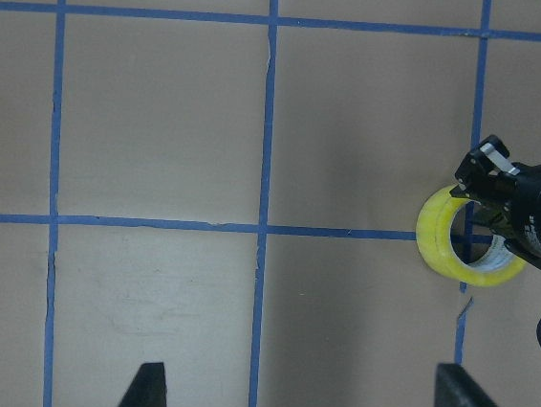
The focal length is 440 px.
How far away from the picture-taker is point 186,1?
504 millimetres

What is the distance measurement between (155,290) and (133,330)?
5.4cm

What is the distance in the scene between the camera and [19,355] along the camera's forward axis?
1.674ft

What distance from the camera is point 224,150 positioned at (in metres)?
0.51

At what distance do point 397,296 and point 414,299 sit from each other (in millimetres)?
21

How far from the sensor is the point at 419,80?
515 mm

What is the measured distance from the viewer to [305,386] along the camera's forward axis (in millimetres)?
523

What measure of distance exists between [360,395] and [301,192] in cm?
25.4

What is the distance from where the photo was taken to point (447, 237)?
18.57 inches

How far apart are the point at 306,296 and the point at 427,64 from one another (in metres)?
0.30

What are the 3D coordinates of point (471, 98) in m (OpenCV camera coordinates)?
(0.233, -0.122, 0.517)

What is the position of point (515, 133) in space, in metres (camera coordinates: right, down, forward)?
(0.286, -0.081, 0.521)

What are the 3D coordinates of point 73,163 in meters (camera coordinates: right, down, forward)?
(-0.227, -0.046, 0.505)

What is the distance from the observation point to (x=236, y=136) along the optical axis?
0.51m

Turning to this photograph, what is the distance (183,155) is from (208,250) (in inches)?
4.46

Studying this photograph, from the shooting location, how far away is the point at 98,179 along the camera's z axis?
507mm

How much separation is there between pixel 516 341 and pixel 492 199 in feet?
0.83

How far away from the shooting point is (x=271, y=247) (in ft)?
1.69
